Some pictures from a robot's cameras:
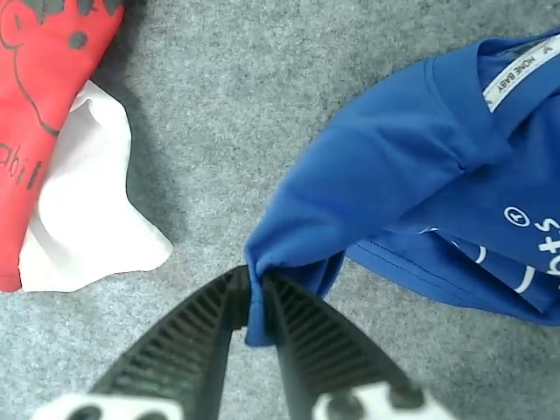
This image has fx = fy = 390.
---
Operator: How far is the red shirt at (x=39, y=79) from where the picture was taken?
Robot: 21.1 centimetres
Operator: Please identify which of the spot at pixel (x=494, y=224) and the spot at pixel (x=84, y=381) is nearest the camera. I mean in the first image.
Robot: The spot at pixel (x=494, y=224)
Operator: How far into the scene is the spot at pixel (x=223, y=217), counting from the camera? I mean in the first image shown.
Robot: 25.5 centimetres
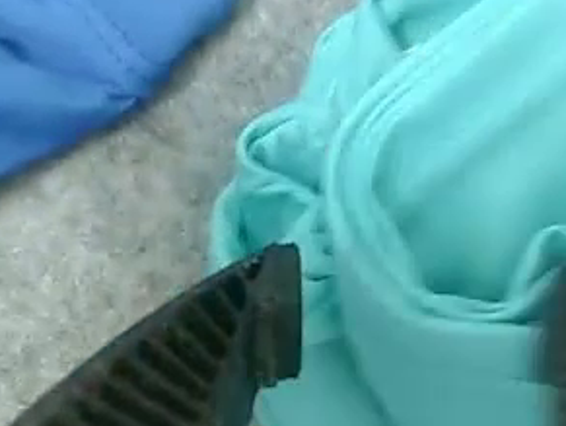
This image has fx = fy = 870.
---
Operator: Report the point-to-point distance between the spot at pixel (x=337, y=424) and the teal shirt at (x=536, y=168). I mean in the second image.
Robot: 5.7 centimetres
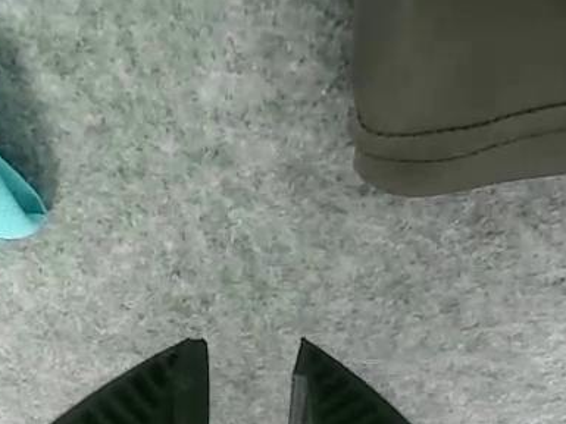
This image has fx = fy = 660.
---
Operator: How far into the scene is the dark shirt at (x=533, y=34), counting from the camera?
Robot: 12.8 centimetres
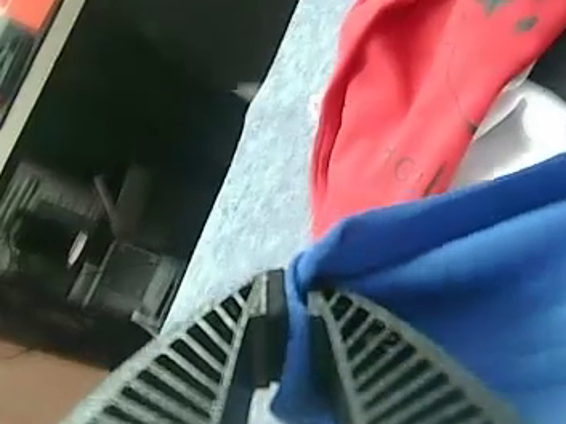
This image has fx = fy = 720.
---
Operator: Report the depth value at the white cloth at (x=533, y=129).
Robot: 29.7 centimetres
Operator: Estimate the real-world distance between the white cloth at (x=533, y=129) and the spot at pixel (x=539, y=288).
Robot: 17.8 centimetres
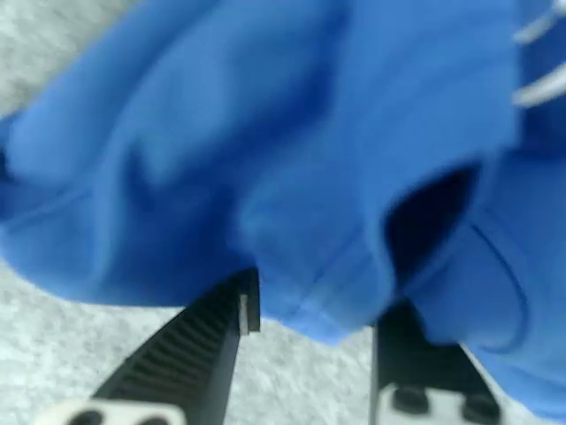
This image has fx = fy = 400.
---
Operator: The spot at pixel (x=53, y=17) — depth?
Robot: 11.3 centimetres
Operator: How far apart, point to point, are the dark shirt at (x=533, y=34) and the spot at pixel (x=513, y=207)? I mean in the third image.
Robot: 5.3 centimetres
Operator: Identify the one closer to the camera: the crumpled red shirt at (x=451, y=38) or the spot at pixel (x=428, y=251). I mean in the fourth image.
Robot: The spot at pixel (x=428, y=251)
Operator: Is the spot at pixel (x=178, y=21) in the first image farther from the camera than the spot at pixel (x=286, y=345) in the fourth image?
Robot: Yes
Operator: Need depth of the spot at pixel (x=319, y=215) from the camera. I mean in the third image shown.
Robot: 17.0 centimetres
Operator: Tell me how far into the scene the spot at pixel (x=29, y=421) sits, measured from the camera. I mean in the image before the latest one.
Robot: 138.6 centimetres
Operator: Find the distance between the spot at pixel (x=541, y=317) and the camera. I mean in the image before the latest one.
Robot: 13.5 centimetres
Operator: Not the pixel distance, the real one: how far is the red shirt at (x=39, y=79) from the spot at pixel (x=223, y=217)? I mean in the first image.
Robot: 12.6 centimetres
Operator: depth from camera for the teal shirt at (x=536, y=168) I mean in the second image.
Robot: 14.1 centimetres
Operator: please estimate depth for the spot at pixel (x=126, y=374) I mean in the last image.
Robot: 8.5 centimetres
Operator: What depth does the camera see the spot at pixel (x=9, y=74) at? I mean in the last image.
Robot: 12.0 centimetres
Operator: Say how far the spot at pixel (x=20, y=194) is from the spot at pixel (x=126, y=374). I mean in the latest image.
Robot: 6.5 centimetres
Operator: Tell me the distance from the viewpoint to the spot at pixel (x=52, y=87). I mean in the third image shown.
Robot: 15.6 centimetres
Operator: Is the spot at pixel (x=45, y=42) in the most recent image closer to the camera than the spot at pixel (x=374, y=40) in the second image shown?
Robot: Yes
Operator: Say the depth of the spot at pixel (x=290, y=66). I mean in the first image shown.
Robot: 23.8 centimetres
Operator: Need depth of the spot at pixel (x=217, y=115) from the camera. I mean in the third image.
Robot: 15.8 centimetres
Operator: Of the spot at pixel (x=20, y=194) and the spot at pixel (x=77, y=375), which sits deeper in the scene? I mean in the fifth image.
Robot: The spot at pixel (x=77, y=375)
